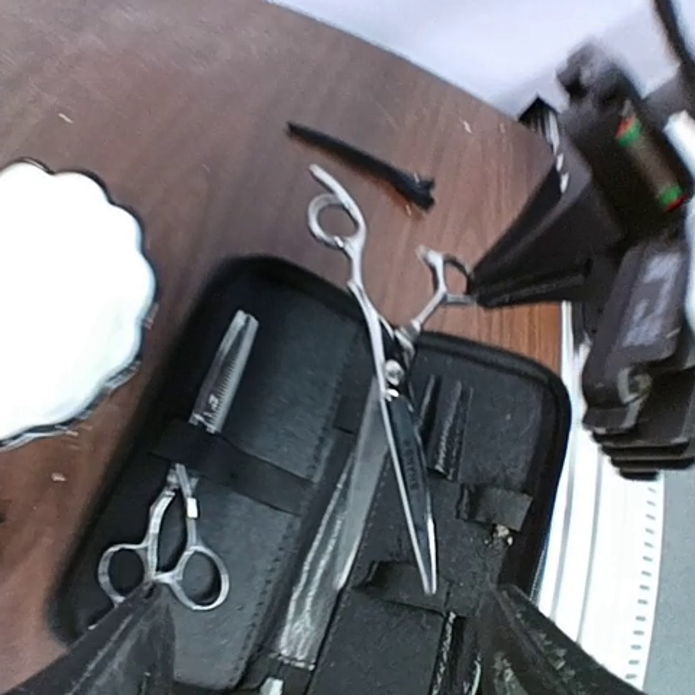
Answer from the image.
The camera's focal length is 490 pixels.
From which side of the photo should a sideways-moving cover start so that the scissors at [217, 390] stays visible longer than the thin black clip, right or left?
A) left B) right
B
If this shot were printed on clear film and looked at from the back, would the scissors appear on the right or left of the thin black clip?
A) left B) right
B
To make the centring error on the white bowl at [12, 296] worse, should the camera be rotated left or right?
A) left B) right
B
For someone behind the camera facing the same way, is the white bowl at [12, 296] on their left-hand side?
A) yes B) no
A
